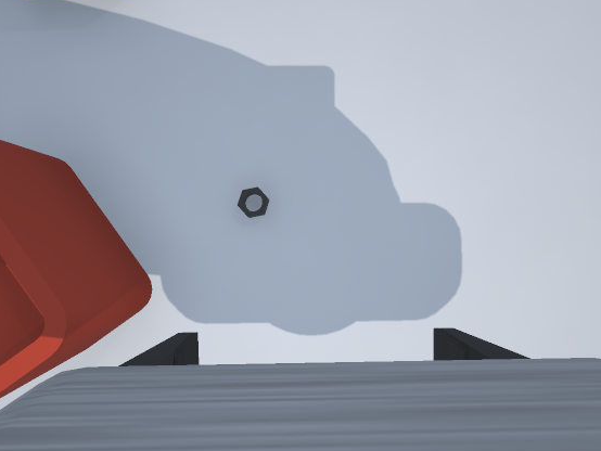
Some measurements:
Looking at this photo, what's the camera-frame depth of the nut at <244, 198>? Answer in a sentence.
The camera is separated from the nut at <244, 198> by 176 mm.
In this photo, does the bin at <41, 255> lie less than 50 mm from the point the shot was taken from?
No.
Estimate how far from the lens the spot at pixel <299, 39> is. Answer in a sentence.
The picture puts the spot at pixel <299, 39> at a depth of 188 mm.
